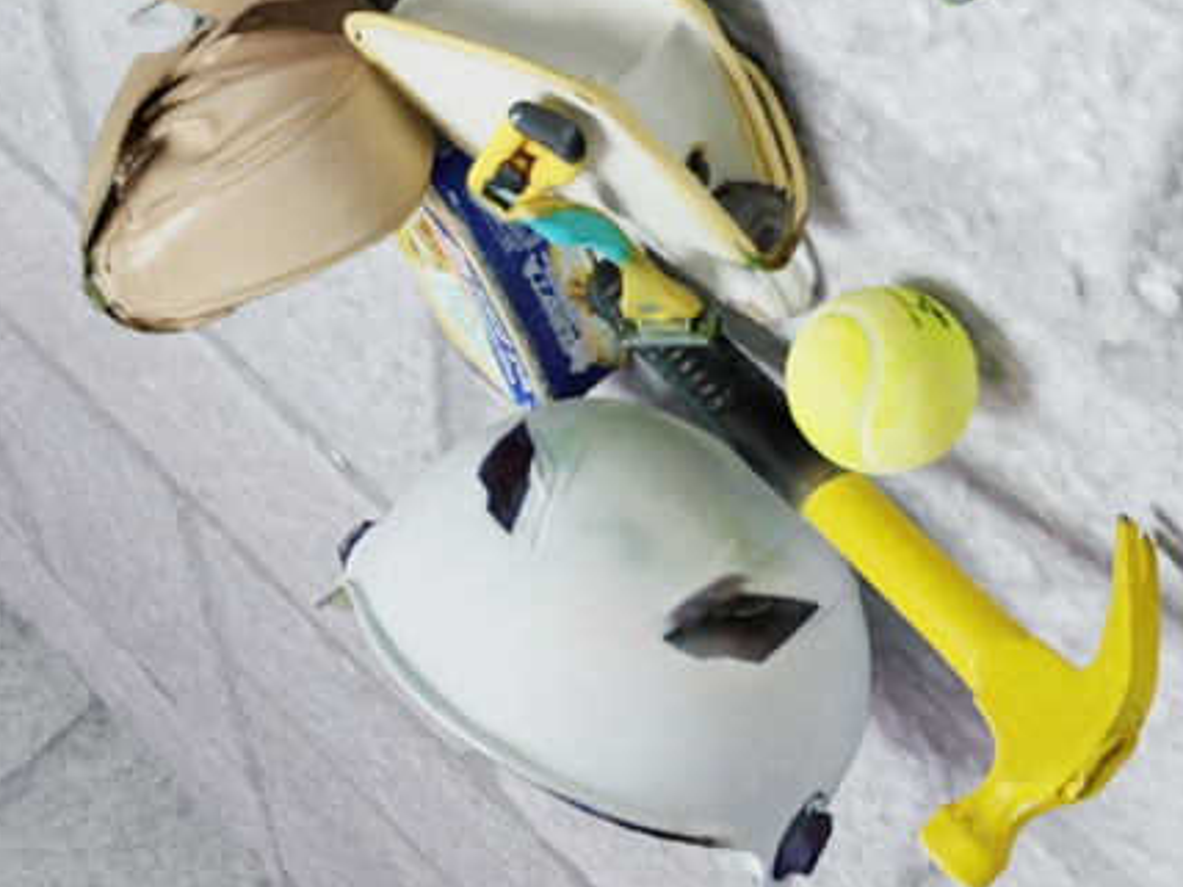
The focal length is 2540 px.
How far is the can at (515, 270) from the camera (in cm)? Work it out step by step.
Edges: (414, 211), (600, 382)
Real size parallel to the image plane ≈ 10.9 cm
Apparent size = √((600 − 414)² + (382 − 211)²) = 253 px
Depth = focal length × real size / apparent size = 2540 × 10.9 / 253 = 109.4 cm
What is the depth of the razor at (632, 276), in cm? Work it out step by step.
Edges: (546, 201), (691, 344)
Real size parallel to the image plane ≈ 7.5 cm
Apparent size = √((691 − 546)² + (344 − 201)²) = 204 px
Depth = focal length × real size / apparent size = 2540 × 7.5 / 204 = 93.4 cm
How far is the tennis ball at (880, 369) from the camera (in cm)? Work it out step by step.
Edges: (783, 381), (980, 381)
Real size parallel to the image plane ≈ 6.8 cm
Apparent size = 980 − 783 = 197 px
Depth = focal length × real size / apparent size = 2540 × 6.8 / 197 = 87.7 cm
